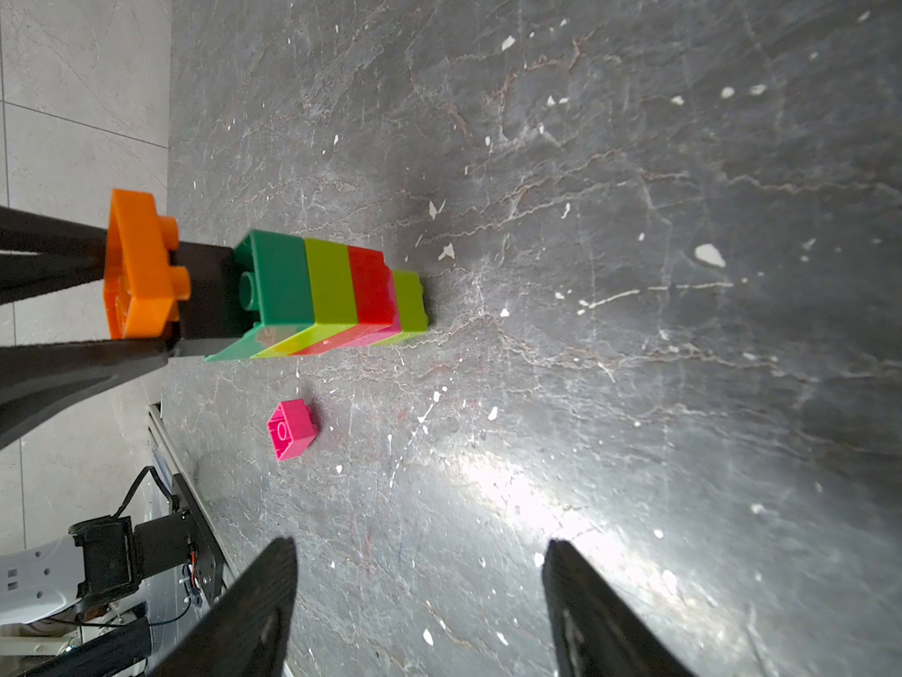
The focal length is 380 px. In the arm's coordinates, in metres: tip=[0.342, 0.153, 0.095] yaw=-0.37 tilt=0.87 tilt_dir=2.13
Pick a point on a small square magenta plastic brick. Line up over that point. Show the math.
Small square magenta plastic brick: at (292, 429)
Spot straight below the gripper: (571, 473)
Error right in the image ≈ -0.198 m
Error up in the image ≈ -0.009 m (measured parallel to the ground, though from here the point appears above the landing spot)
Image right, in the arm's axes = (cos(yaw), sin(yaw)) = (cos(-0.37), sin(-0.37)) = (0.932, -0.362)
Image up, in the arm's axes = (-sin(yaw), cos(yaw)) = (0.362, 0.932)
Move = error right * image right + error up * image up = -0.198 * (0.932, -0.362) + (-0.009) * (0.362, 0.932) = (-0.188, 0.063) m
Target = tip + move = (0.342, 0.153) + (-0.188, 0.063) = (0.154, 0.216) m
Distance to move = sqrt((-0.188)^2 + 0.063^2) = 0.198 m
Already lined up (within 0.02 m)? 0.198 >= 0.02, so no
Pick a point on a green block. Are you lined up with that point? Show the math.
Green block: at (270, 255)
Spot straight below the gripper: (571, 473)
Error right in the image ≈ -0.063 m
Error up in the image ≈ 0.077 m
Image right, in the arm's axes = (cos(yaw), sin(yaw)) = (cos(-0.37), sin(-0.37)) = (0.932, -0.362)
Image up, in the arm's axes = (-sin(yaw), cos(yaw)) = (0.362, 0.932)
Move = error right * image right + error up * image up = -0.063 * (0.932, -0.362) + 0.077 * (0.362, 0.932) = (-0.031, 0.095) m
Target = tip + move = (0.342, 0.153) + (-0.031, 0.095) = (0.311, 0.248) m
Distance to move = sqrt((-0.031)^2 + 0.095^2) = 0.100 m
Lined up (within 0.02 m)? 0.100 >= 0.02, so no
